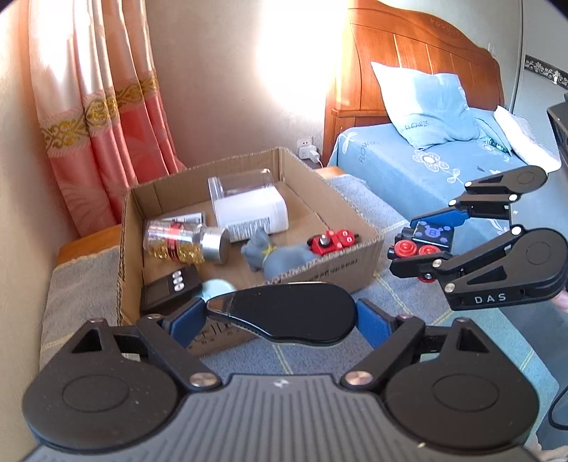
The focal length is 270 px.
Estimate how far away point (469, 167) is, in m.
0.800
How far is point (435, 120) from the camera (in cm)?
94.3
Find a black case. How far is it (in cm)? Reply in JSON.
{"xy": [284, 315], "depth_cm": 13.4}
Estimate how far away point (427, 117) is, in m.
0.931
